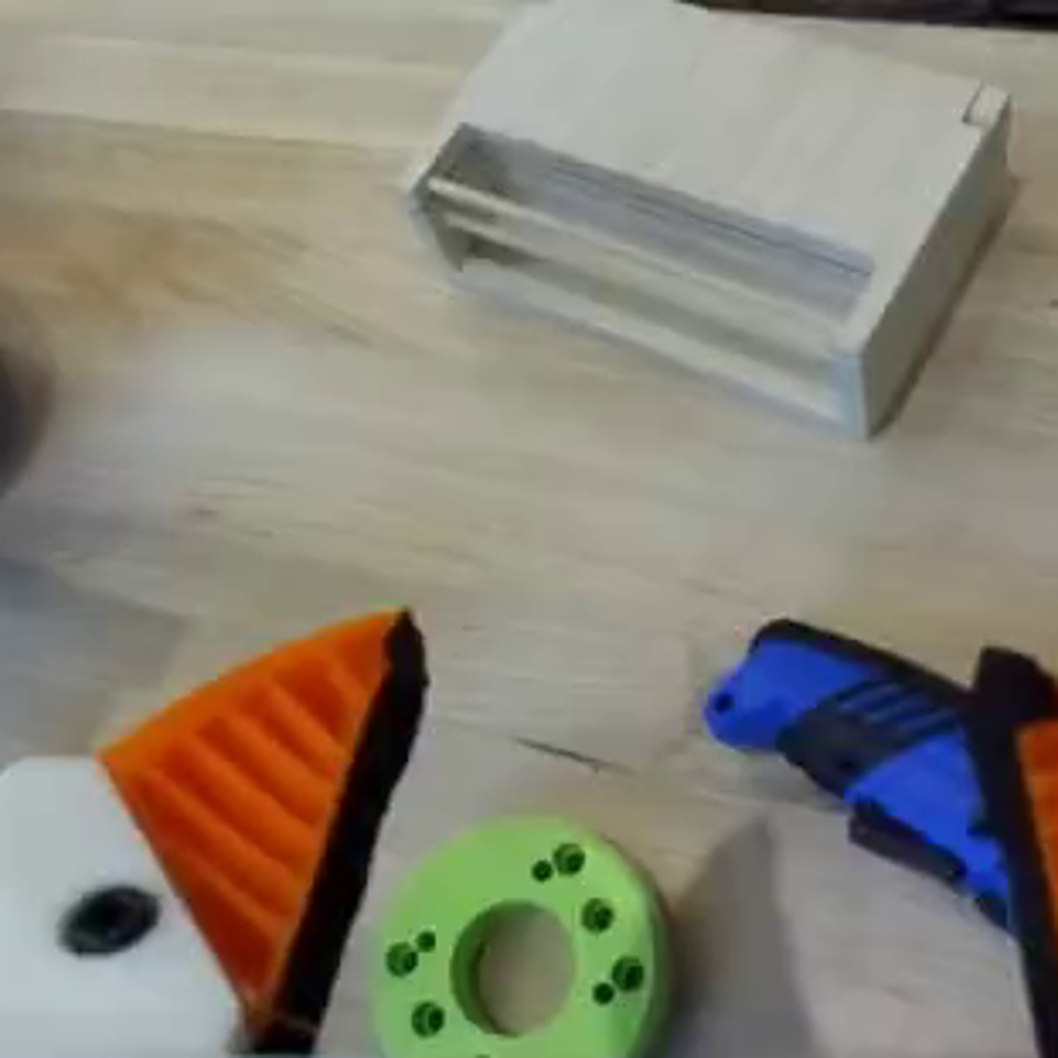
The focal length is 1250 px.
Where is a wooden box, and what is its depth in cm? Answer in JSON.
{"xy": [716, 185], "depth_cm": 41.1}
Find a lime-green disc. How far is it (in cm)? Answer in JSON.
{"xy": [522, 865], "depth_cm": 37.1}
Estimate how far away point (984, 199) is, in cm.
42.7
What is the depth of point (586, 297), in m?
0.459
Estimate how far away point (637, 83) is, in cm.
43.5
